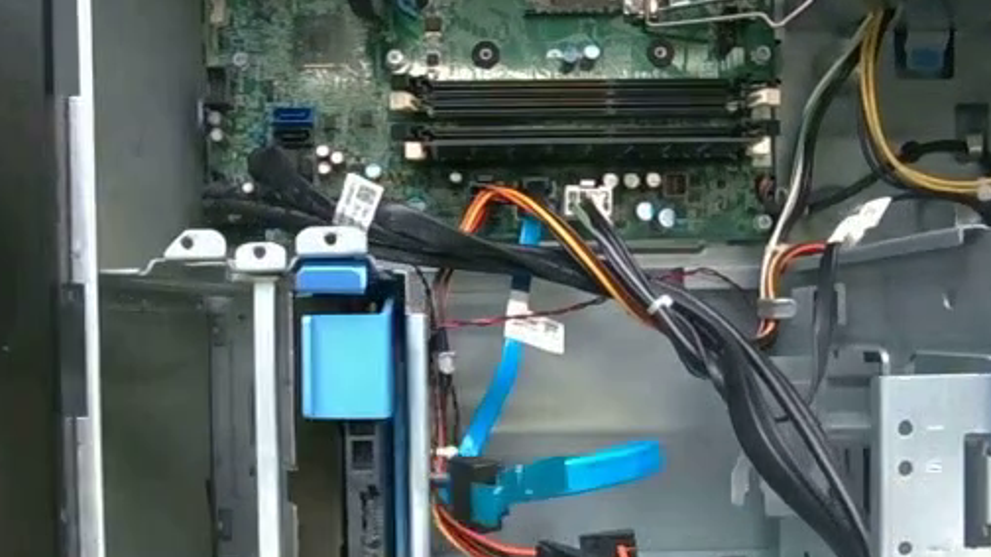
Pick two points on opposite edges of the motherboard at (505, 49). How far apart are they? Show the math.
Real size ≈ 24.3 cm
Edge pixels: (205, 47), (776, 51)
Apparent size = sqrt((776 - 205)^2 + (51 - 47)^2) = 571 px
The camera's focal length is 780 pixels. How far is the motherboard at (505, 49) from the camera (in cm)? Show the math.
Depth = focal length * real size / apparent size = 780 * 24.3 / 571 = 33.2 cm
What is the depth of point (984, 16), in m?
0.330
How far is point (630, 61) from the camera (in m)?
0.333
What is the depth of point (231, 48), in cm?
33.2
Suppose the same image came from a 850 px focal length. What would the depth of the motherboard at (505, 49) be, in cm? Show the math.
Depth = focal length * real size / apparent size = 850 * 24.3 / 571 = 36.2 cm
